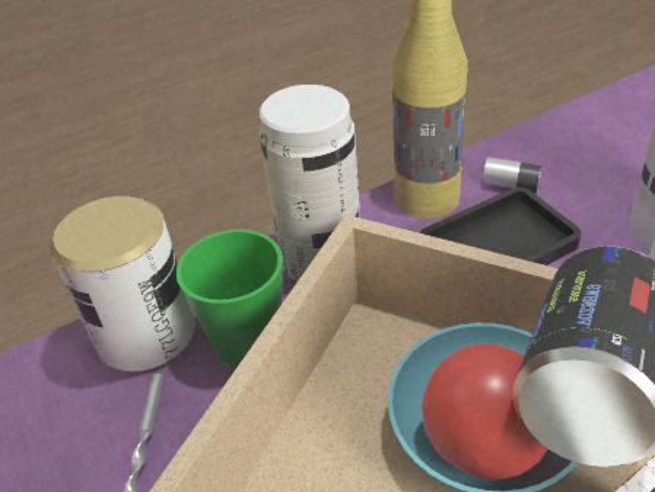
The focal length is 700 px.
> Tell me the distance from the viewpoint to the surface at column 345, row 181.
Approx. 50.2 cm
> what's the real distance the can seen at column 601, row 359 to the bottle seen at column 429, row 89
Approx. 27.9 cm
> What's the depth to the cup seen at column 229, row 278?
Approx. 52.3 cm
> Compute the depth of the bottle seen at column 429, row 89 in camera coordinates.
Approx. 53.0 cm
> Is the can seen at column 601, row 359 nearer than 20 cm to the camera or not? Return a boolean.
False
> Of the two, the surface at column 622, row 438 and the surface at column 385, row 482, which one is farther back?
The surface at column 385, row 482
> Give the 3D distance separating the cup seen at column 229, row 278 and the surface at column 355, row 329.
Approx. 10.1 cm
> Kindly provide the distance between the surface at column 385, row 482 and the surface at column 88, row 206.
Approx. 27.0 cm
